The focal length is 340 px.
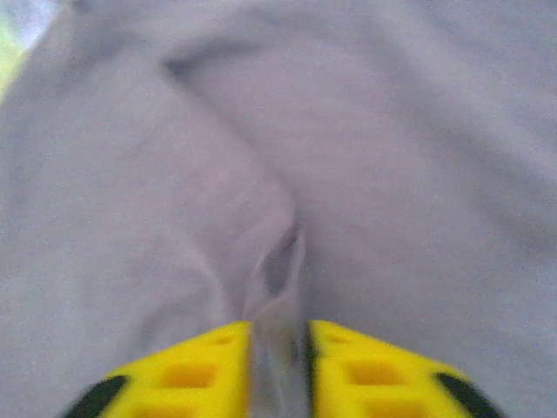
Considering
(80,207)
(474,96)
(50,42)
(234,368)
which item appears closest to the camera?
(234,368)

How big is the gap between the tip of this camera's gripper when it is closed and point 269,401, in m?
0.039

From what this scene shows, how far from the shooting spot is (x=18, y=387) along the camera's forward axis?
14.9cm

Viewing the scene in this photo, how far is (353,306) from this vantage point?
0.124 metres

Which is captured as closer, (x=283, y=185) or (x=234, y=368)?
(x=234, y=368)

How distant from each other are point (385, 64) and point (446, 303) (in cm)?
9.7

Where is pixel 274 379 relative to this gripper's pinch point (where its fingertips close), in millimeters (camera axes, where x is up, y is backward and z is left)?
(-23, -25, 1)

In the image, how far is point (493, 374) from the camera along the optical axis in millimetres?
110

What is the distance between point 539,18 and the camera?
0.433 ft

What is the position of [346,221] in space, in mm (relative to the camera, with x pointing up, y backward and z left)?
(-4, -132, -28)

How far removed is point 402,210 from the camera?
0.128 meters

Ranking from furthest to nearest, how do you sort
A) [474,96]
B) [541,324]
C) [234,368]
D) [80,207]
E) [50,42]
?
[50,42] → [80,207] → [474,96] → [541,324] → [234,368]

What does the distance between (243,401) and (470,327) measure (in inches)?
3.30

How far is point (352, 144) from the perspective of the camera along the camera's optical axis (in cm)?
13.8

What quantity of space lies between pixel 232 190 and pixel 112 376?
0.302ft

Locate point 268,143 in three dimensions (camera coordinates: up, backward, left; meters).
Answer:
(0.029, -0.147, 0.003)

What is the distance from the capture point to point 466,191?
12.4 centimetres

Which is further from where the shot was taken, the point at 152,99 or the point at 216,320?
the point at 152,99

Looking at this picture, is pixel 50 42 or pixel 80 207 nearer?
pixel 80 207

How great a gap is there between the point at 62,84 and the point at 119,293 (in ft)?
0.398

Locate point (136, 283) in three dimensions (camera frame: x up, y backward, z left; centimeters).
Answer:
(-3.2, -14.7, 6.0)

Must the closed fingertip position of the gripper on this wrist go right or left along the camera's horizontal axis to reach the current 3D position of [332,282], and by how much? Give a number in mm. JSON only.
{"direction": "right", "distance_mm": 20}

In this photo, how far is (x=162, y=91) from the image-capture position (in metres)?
0.167

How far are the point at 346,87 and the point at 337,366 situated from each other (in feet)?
0.376

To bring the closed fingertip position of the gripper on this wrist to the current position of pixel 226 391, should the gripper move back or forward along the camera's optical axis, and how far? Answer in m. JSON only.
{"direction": "back", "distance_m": 0.034}

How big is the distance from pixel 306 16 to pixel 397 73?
0.052m

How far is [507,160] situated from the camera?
0.404 feet
